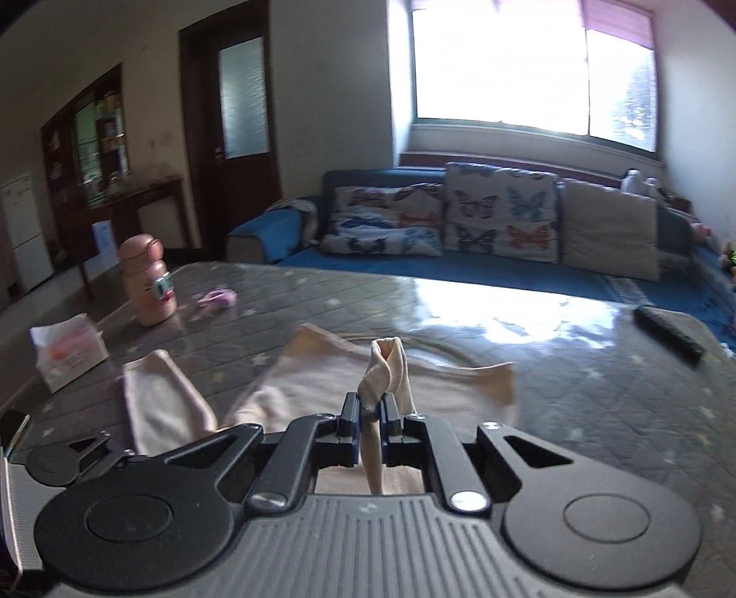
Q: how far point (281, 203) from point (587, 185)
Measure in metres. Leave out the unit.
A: 1.63
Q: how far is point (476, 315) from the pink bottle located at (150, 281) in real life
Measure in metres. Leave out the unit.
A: 0.53
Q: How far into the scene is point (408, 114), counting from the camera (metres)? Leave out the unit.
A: 2.16
